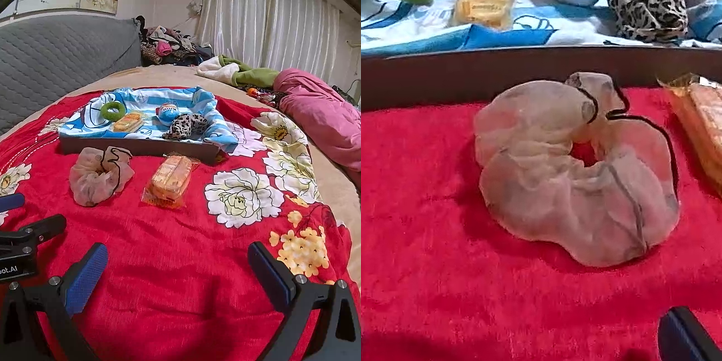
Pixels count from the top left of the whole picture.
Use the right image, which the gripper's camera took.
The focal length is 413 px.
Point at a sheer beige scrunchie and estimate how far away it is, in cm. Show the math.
Location: (574, 180)
Opposite edges: (561, 82), (595, 267)
Size in pixels = sqrt((595 - 561)^2 + (267 - 82)^2) = 188 px
True size ≈ 7.6 cm
Depth = focal length * true size / size in pixels = 413 * 7.6 / 188 = 16.7 cm
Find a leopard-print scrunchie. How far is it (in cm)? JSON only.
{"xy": [649, 6], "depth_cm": 24.3}
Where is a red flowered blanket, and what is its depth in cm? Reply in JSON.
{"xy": [420, 274], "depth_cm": 15.5}
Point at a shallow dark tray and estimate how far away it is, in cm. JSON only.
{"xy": [507, 73], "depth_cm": 23.0}
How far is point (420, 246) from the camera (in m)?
0.165
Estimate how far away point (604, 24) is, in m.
0.304
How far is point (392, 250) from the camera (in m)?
0.163
